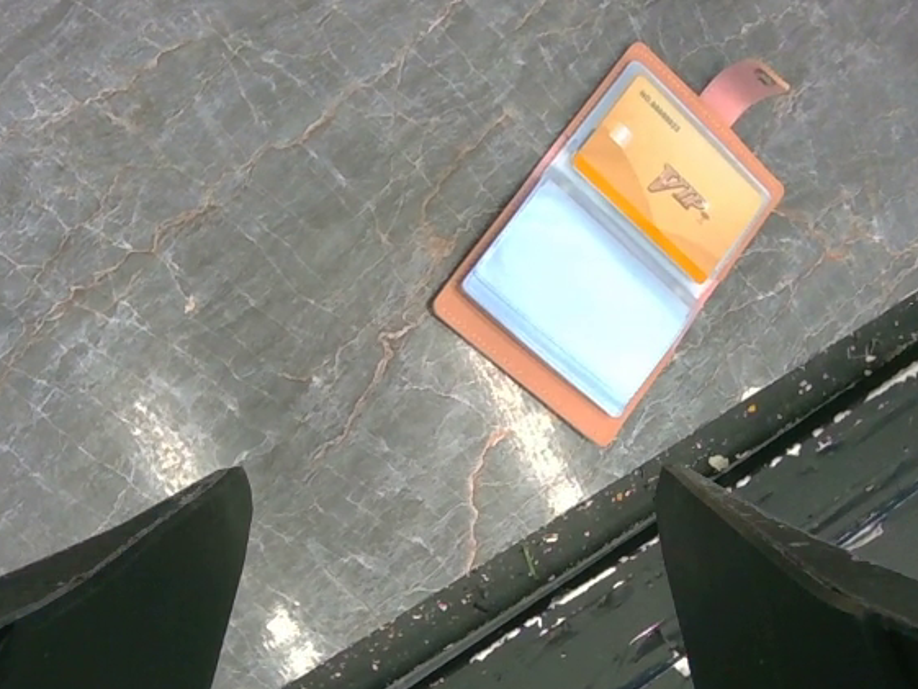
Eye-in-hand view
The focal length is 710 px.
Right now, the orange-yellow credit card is 23.1 cm from the gripper tips.
